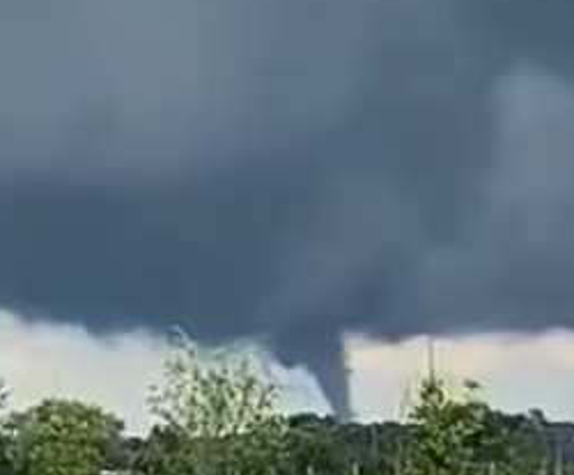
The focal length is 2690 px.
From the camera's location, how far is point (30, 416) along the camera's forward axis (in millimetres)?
60816

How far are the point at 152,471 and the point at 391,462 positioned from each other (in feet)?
20.5

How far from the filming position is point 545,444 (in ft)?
183

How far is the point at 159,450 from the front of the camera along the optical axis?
171 feet

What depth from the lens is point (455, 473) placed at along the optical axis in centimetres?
4327

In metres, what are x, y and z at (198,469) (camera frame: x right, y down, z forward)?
(-1.56, 4.10, 47.85)

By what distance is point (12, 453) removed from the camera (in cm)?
5896

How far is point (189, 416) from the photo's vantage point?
49355 millimetres

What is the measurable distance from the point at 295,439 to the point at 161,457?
351cm

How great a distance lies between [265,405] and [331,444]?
1129 cm

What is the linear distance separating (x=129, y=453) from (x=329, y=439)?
15.5 ft

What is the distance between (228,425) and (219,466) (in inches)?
61.5

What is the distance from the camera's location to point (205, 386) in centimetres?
4936

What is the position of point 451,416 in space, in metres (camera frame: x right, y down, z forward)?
(2.75, 3.01, 45.19)

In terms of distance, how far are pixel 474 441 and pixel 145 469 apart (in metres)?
10.2

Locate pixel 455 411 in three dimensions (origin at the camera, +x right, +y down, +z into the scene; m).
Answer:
(2.84, 2.94, 45.41)

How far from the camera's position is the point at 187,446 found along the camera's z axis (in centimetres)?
4978

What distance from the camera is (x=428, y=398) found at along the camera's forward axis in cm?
4540
